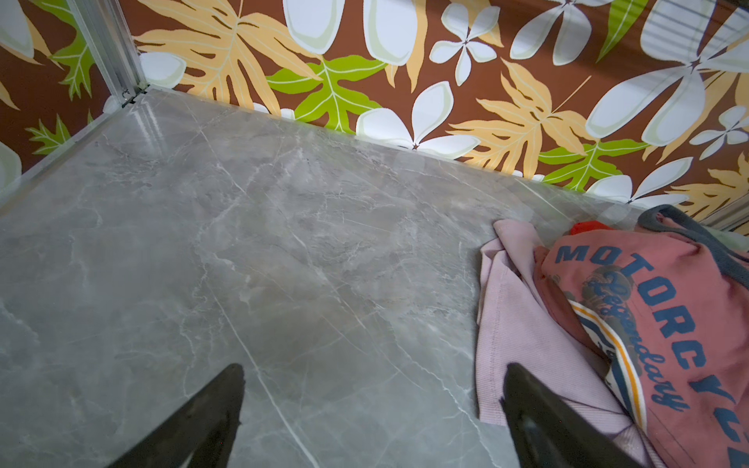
Approach-axis distance from fingertips to the lilac cloth at (x=521, y=335), please. (Unit: inches) Answer in JSON.
Answer:
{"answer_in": 5.2}
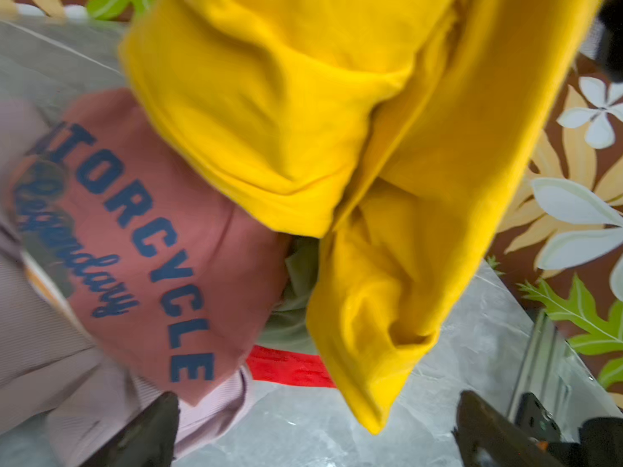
Approach-axis distance from fingertips to the red cloth at (x=278, y=366), please. (Unit: inches) Answer in JSON.
Answer:
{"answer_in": 5.2}
